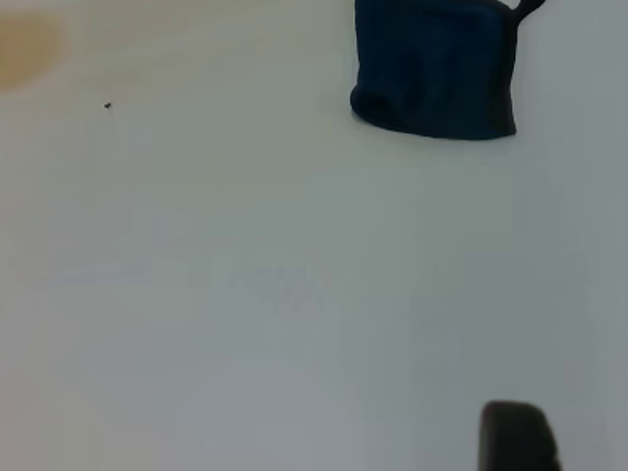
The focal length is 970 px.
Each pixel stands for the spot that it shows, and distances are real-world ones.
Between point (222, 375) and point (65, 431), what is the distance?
80 mm

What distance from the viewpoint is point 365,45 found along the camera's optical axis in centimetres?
60.8

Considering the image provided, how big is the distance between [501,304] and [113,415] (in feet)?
0.679

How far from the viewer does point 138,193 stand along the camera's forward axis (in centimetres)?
56.1

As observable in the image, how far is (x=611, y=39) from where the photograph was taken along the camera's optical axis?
0.608 meters

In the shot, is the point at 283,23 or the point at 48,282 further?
the point at 283,23

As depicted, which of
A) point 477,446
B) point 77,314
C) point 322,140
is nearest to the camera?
point 477,446

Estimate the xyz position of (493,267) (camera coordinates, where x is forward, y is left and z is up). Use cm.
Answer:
(52.8, -9.8, -1.7)

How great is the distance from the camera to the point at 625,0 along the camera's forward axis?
623 millimetres

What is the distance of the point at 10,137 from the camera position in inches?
23.05

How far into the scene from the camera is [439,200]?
1.809 ft

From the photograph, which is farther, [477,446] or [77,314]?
[77,314]

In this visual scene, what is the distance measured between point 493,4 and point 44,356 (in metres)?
0.346

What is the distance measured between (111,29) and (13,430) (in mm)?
264

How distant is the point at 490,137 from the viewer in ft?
1.873

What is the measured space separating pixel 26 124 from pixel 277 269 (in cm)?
18.2

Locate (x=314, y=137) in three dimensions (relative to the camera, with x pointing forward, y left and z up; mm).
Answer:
(577, 0, 58)

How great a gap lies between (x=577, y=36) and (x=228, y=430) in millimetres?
328

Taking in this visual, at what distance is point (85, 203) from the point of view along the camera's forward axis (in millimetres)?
560

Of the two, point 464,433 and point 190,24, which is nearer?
point 464,433

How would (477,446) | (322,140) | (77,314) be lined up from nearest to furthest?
(477,446), (77,314), (322,140)

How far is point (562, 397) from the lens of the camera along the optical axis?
489 millimetres

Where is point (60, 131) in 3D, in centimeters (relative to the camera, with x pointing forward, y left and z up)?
(58.6, 15.0, 6.2)
